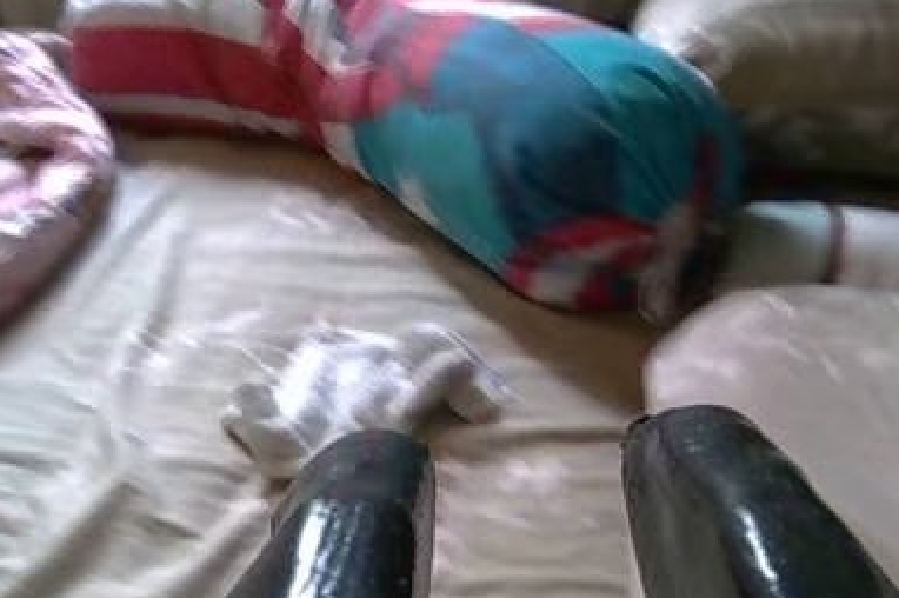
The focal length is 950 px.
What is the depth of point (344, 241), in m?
0.88
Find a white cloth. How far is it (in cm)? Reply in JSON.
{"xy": [356, 391], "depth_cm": 69.2}
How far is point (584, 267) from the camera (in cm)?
72.3
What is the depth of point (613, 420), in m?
0.67
